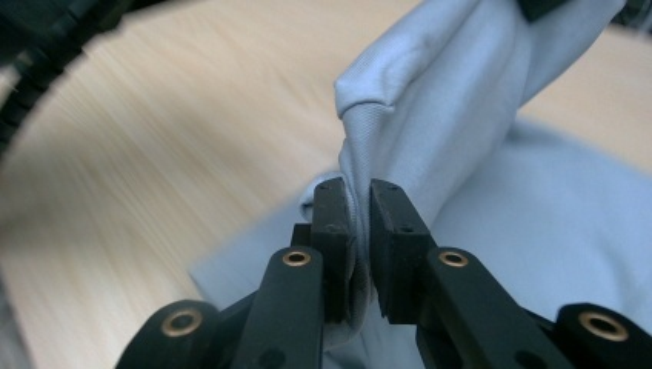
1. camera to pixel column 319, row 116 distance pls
29.5 centimeters
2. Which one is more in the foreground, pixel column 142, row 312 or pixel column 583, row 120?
Pixel column 142, row 312
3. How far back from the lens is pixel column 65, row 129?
29.0 centimeters
